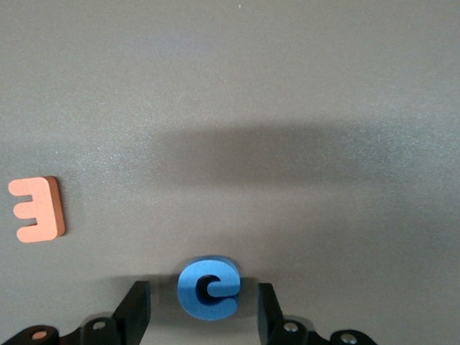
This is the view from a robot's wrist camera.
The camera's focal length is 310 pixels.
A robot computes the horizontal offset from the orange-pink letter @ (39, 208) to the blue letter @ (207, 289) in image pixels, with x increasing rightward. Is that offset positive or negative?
positive
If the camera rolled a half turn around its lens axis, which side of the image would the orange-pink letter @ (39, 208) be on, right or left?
right
